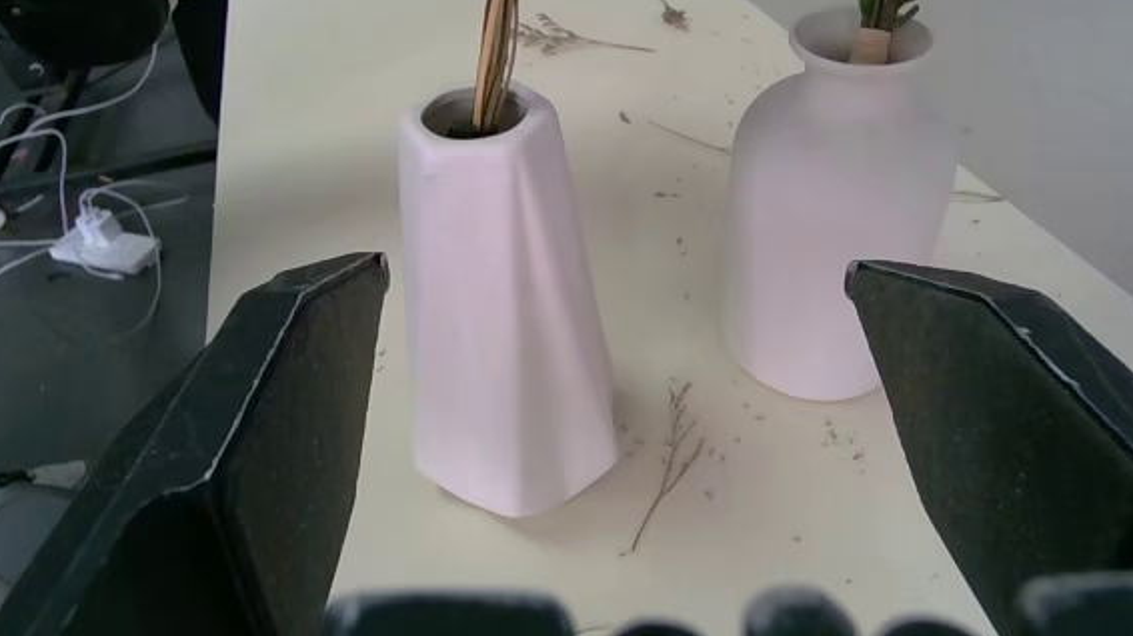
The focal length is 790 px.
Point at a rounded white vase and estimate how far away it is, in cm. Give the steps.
Position in the image: (841, 175)
Edges: (732, 186), (938, 224)
Span in the image = sqrt((938 - 732)^2 + (224 - 186)^2) = 209 px
Physical span: about 7.1 cm
Distance = focal length * physical span / span in the image = 790 * 7.1 / 209 = 26.8 cm
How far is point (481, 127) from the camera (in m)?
0.23
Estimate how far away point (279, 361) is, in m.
0.07
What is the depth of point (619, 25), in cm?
59.7
